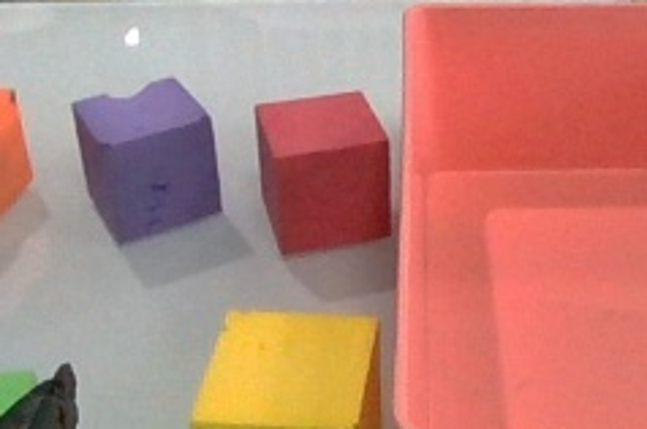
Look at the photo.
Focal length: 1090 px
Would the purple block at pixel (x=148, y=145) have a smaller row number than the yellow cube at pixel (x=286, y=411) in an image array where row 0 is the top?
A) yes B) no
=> A)
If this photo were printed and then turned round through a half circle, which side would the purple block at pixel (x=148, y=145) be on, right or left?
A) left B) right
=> B)
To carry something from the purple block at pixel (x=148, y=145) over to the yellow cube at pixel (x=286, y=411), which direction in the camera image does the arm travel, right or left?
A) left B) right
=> B)
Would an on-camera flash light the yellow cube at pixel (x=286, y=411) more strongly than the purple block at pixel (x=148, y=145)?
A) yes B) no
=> A)
